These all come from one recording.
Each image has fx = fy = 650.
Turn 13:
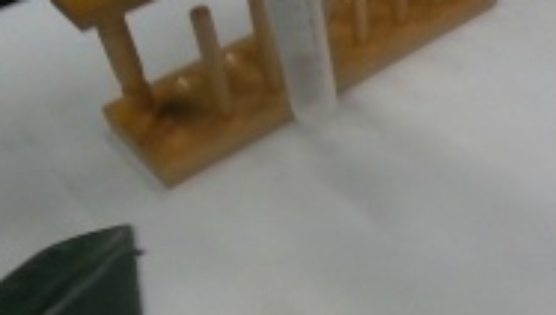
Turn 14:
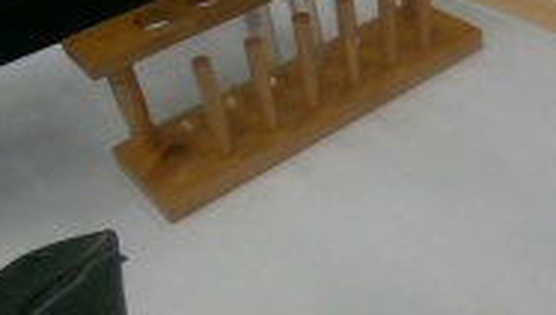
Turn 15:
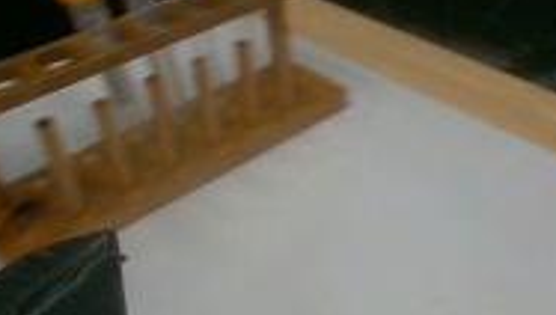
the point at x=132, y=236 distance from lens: 37.8 centimeters
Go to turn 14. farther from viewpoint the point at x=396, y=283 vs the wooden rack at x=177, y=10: The wooden rack at x=177, y=10
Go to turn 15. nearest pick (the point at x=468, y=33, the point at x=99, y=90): The point at x=99, y=90
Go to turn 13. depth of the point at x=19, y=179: 35.7 centimeters
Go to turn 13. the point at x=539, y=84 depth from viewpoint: 34.7 centimeters
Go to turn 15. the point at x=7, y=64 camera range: 36.4 centimeters
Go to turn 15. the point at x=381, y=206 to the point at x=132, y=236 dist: 14.3 centimeters
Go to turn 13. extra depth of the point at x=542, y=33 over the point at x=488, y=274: 12.0 centimeters
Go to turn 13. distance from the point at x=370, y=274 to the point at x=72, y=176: 16.8 centimeters
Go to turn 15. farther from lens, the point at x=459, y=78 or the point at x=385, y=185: The point at x=459, y=78
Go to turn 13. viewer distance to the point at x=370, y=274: 27.2 centimeters
